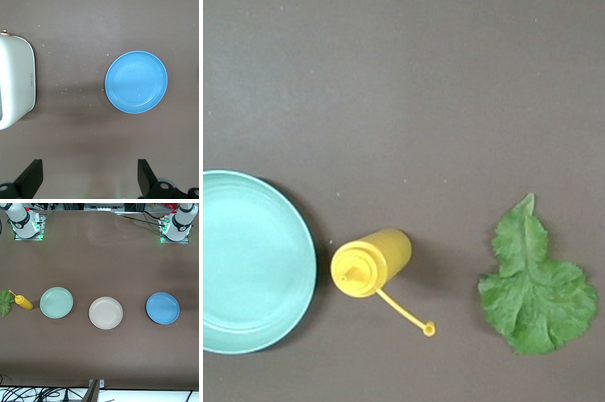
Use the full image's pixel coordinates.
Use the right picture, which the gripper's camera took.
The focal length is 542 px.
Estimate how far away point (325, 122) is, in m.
0.574
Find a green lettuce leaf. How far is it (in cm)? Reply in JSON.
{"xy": [537, 292], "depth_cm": 57.6}
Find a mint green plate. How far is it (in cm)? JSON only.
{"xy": [227, 261], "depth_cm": 59.1}
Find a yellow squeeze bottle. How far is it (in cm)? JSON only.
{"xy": [372, 264], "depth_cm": 43.8}
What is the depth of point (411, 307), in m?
0.597
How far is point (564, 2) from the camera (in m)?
0.550
